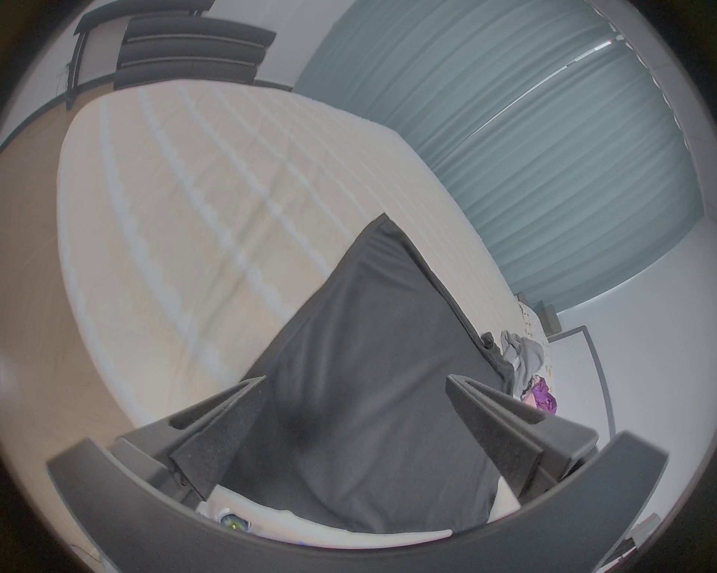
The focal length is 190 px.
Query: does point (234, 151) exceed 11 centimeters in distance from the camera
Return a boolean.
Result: True
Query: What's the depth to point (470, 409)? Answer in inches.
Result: 2.6 inches.
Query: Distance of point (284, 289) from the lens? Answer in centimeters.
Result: 18.8 centimeters.
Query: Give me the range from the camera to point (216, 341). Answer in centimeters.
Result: 13.2 centimeters.
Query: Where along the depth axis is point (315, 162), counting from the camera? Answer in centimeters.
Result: 31.1 centimeters.
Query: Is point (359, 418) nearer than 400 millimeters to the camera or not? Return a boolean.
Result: True
